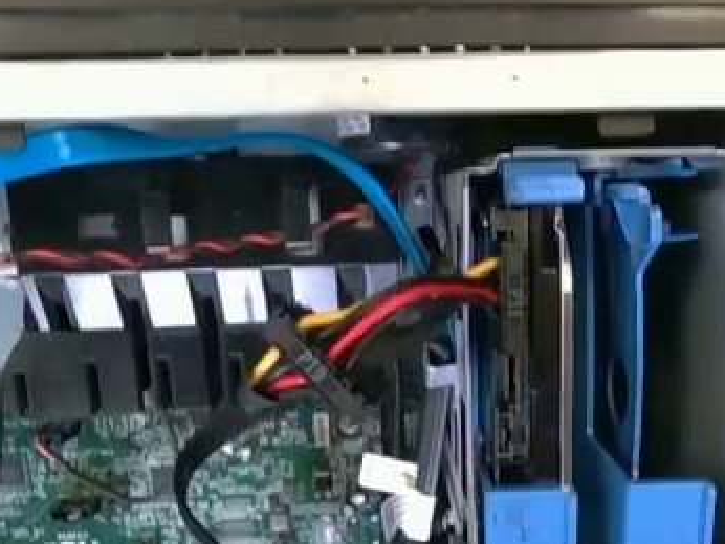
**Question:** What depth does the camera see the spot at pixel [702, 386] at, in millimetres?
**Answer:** About 216mm.

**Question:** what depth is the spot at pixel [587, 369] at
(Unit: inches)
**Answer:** About 8.6in.

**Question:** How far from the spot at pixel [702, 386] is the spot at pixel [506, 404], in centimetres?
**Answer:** About 6.8cm.

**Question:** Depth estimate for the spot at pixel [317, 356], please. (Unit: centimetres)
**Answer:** About 14.7cm.

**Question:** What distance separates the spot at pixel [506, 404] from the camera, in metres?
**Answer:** About 0.186m.

